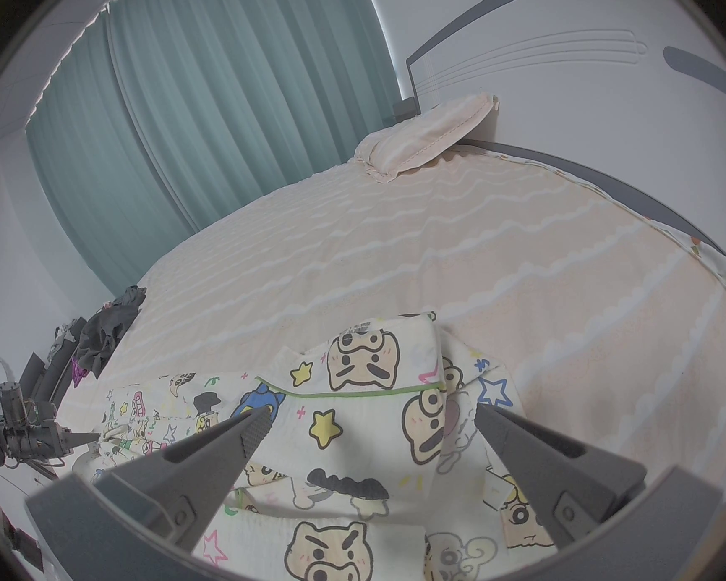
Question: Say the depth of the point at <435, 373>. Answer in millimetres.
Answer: 105 millimetres

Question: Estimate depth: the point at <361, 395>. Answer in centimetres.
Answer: 11.4 centimetres

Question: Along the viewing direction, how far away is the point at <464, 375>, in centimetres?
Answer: 12.3 centimetres

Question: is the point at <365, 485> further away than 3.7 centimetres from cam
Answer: Yep

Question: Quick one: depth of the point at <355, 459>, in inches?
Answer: 3.7 inches

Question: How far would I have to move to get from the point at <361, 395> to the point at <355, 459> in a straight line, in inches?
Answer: 1.4 inches

